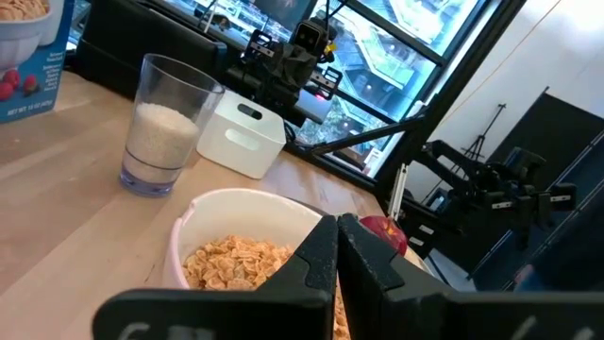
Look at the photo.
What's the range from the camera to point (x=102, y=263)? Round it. 26 centimeters
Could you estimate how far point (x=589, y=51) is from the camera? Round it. 274 centimeters
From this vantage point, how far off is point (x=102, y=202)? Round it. 31 centimeters
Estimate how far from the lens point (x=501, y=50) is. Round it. 283 centimeters
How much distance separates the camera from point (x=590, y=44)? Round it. 273 centimeters
